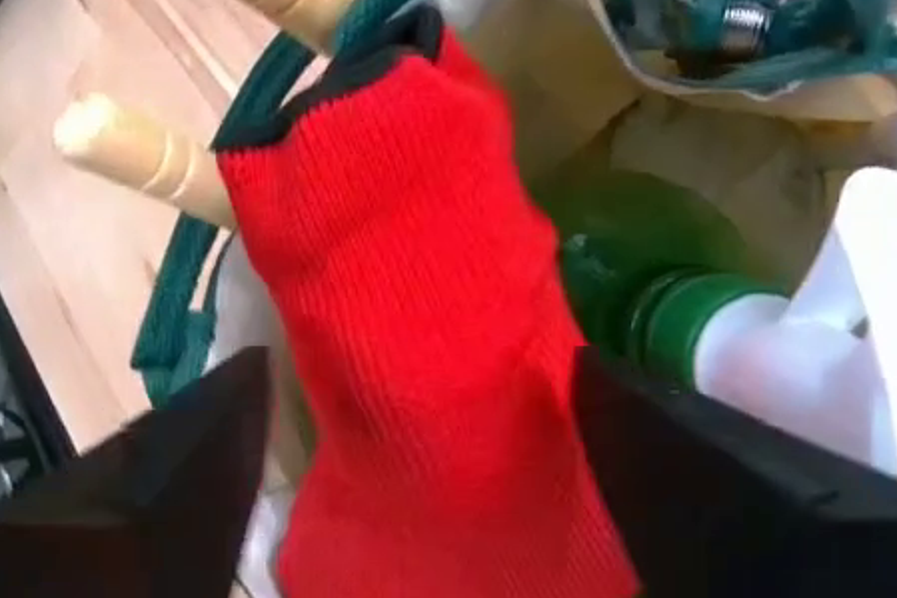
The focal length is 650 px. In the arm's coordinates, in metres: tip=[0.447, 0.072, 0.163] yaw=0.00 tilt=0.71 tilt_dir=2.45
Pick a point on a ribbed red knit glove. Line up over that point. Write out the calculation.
Ribbed red knit glove: pixel (418, 299)
Where the gripper would land: (435, 368)
Error right in the image: about -0.001 m
Error up in the image: about 0.012 m
Image right, in the arm's axes = (cos(yaw), sin(yaw)) = (cos(0.00), sin(0.00)) = (1.000, 0.000)
Image up, in the arm's axes = (-sin(yaw), cos(yaw)) = (0.000, 1.000)
Move = error right * image right + error up * image up = -0.001 * (1.000, 0.000) + 0.012 * (0.000, 1.000) = (-0.001, 0.012) m
New position = tip + move = (0.447, 0.072) + (-0.001, 0.012) = (0.446, 0.084) m
Length of the move = sqrt((-0.001)^2 + 0.012^2) = 0.012 m
Already lined up (within 0.02 m)? 0.012 < 0.02, so yes
